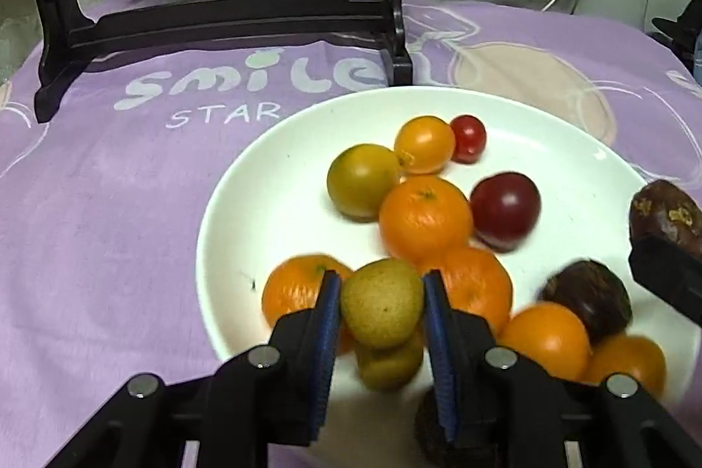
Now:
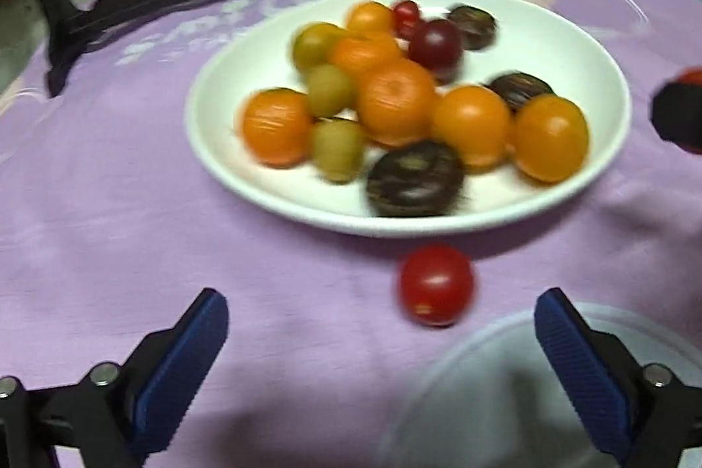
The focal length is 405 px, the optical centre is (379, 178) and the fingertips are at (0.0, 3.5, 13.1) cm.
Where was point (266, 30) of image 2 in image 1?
[297, 125]
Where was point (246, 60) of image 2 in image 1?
[271, 170]
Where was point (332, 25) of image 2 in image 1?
[384, 149]
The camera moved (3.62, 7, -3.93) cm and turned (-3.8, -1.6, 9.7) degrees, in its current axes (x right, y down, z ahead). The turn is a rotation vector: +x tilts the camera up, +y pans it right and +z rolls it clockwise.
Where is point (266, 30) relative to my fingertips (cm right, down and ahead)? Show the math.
Same point in image 1: (297, 125)
Lens distortion: too large to triangulate
Depth by eye: about 27.6 cm
Right of the camera: about -8.4 cm
Down from the camera: about -10.9 cm
From the fingertips = (right, down, depth) - fingertips = (-8.4, -10.9, 27.6) - (0.0, 3.5, 13.1) = (-8.4, -14.4, 14.5) cm
If I closed now, would that point be between the fingertips? no
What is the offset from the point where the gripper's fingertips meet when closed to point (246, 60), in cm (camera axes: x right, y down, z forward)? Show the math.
Same point in image 1: (271, 170)
Lens distortion: too large to triangulate
Depth by eye: about 25.8 cm
Right of the camera: about -9.1 cm
Down from the camera: about -8.1 cm
From the fingertips = (right, down, depth) - fingertips = (-9.1, -8.1, 25.8) - (0.0, 3.5, 13.1) = (-9.1, -11.6, 12.7) cm
If I closed now, would that point be between the fingertips? no
